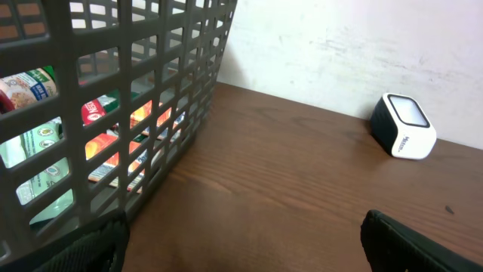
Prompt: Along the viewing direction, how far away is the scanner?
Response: Approximately 44.6 cm

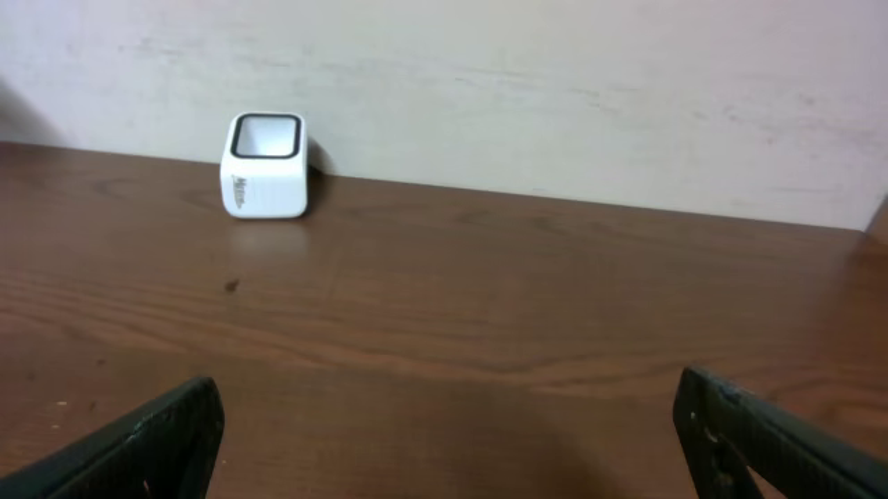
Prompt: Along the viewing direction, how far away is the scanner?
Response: Approximately 46.1 cm

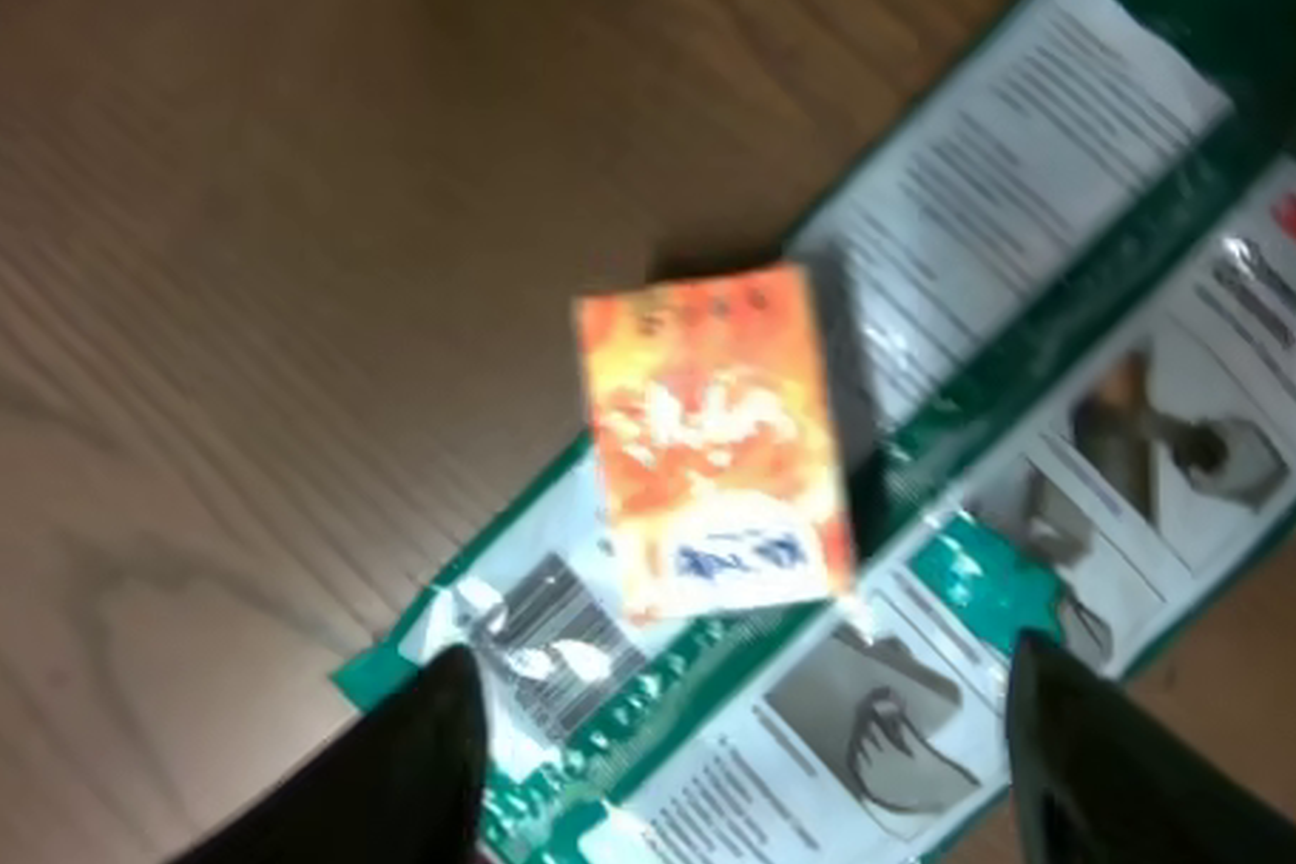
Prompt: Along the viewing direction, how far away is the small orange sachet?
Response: Approximately 20.8 cm

